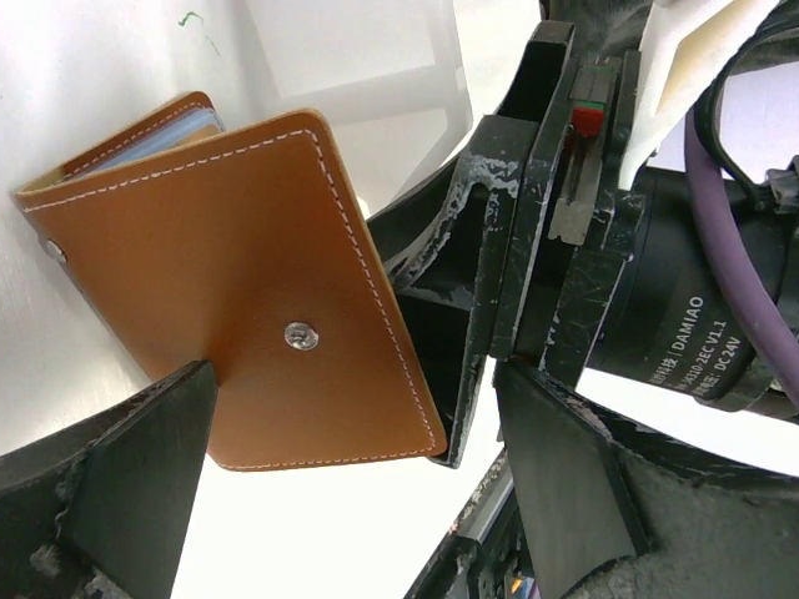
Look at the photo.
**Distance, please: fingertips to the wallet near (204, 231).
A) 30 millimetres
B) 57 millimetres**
B

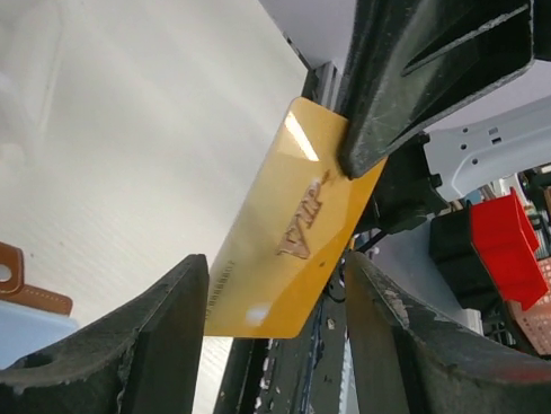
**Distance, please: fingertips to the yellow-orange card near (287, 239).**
18 millimetres

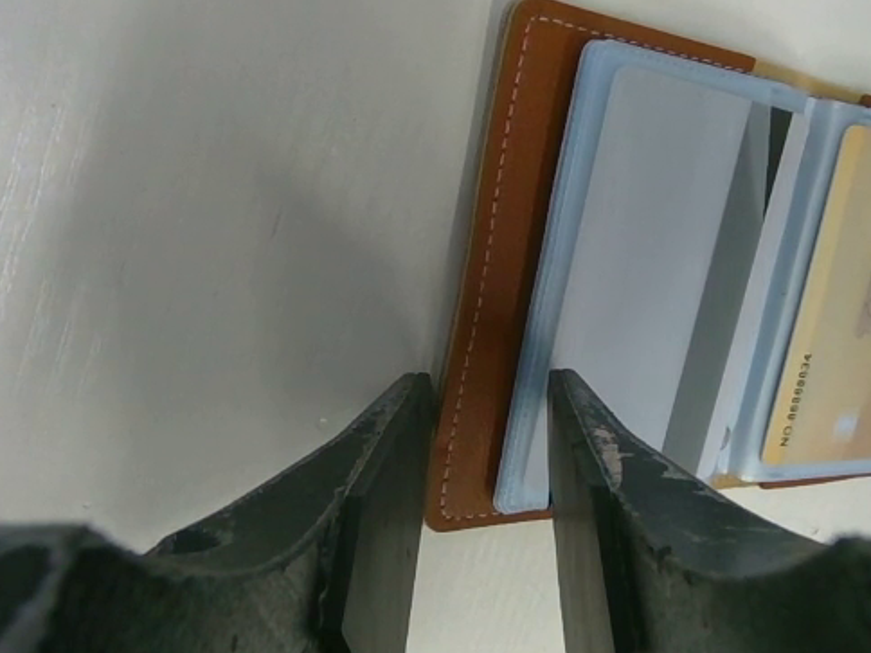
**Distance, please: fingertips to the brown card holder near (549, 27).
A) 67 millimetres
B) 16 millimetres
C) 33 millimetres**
A

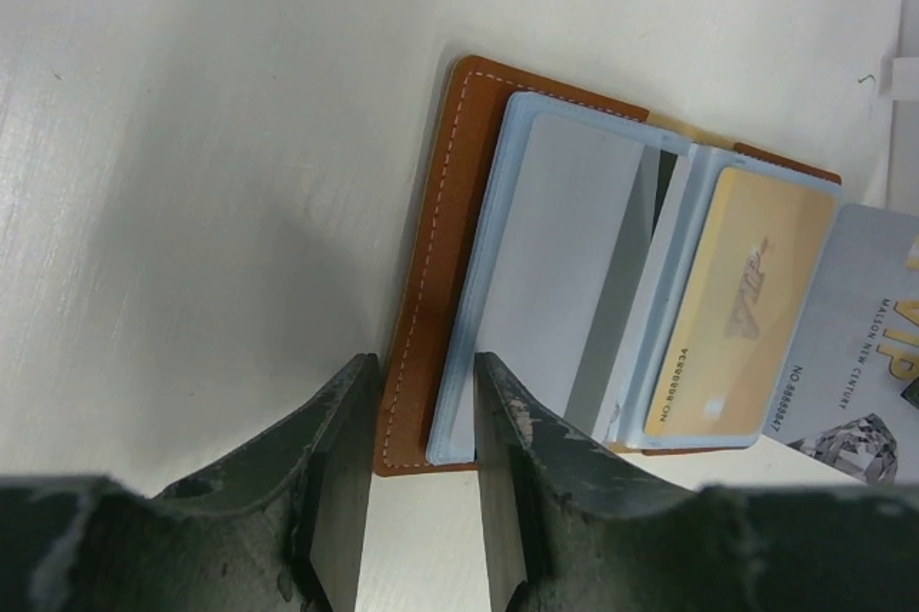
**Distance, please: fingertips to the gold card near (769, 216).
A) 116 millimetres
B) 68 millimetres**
A

